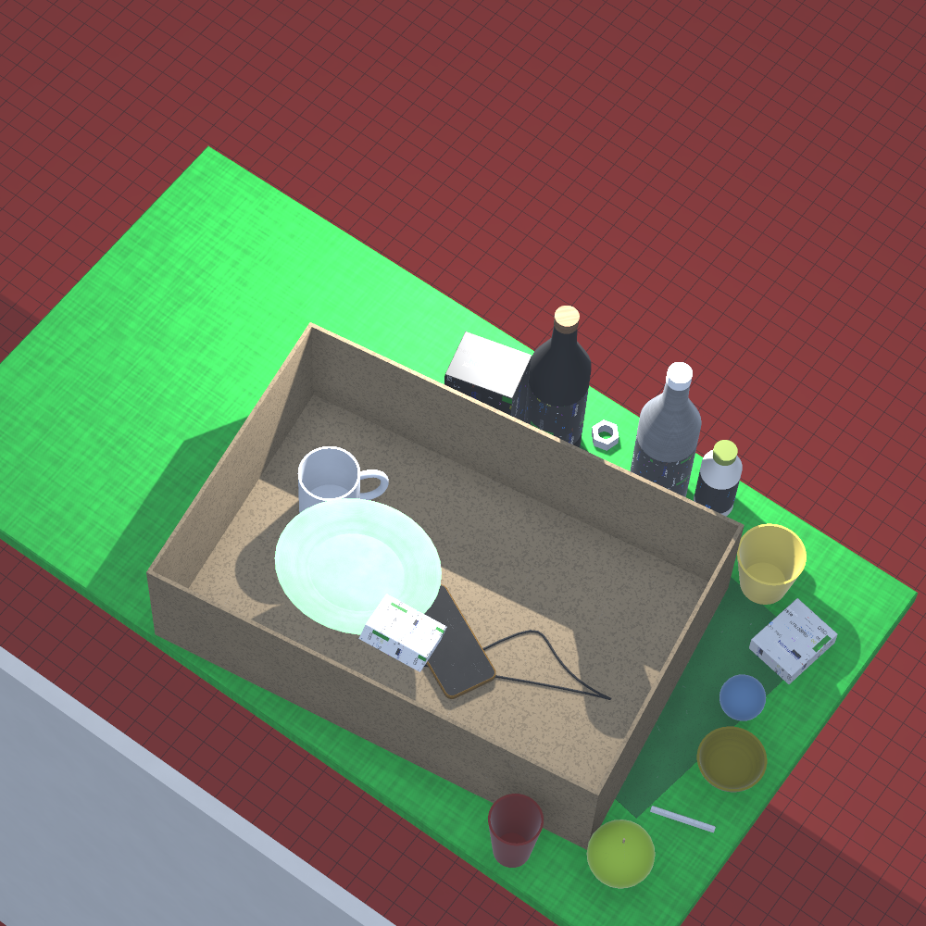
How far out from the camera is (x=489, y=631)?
350.7 centimetres

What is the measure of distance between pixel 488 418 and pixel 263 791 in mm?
930

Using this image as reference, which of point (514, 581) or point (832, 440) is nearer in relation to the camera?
point (514, 581)

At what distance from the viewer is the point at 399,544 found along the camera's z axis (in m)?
3.46

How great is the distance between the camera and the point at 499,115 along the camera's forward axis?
4785mm

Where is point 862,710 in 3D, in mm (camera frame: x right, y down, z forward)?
(606, 375, 4265)

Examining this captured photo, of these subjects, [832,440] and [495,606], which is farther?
[832,440]

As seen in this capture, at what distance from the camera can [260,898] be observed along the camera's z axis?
313.5cm

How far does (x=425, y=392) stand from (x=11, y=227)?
1.36 m

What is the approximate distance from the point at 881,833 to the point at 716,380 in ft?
2.65

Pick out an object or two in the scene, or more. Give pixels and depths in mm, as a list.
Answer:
- plate (355, 562): 3441 mm

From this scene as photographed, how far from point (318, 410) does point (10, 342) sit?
1039 mm

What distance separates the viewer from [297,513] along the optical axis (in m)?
3.58

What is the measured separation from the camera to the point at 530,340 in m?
4.57

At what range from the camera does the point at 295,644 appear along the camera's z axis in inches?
130.12

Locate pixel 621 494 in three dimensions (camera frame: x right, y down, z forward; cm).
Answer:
(19.6, 3.8, 347.8)

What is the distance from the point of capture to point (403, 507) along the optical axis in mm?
3588

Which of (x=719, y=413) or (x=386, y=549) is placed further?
(x=719, y=413)
